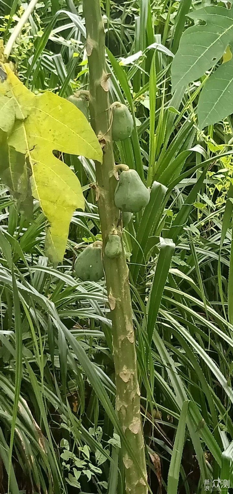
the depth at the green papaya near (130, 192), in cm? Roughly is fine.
184 cm
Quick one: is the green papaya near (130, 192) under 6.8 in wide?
yes
